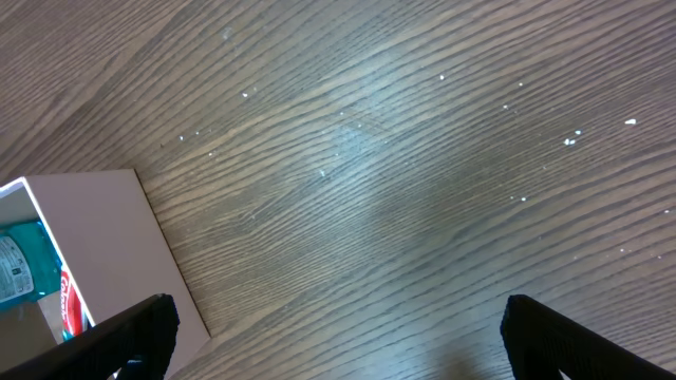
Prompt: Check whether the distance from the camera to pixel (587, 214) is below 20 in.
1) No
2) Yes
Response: 2

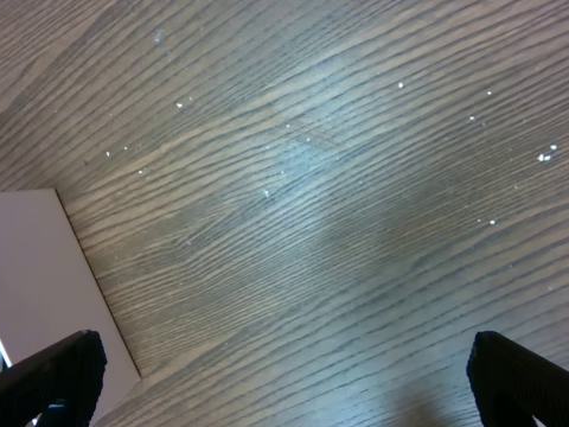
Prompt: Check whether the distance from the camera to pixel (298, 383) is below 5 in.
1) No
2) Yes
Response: 1

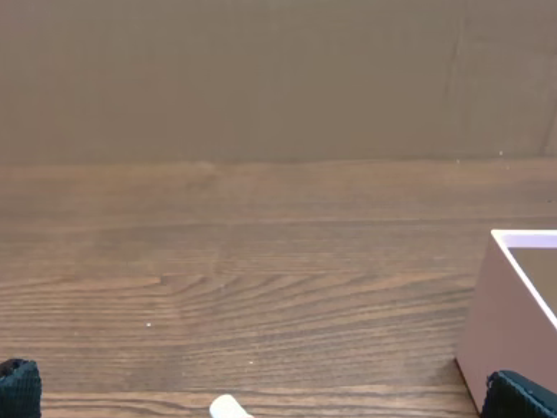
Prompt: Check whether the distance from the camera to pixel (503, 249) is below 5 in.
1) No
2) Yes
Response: 1

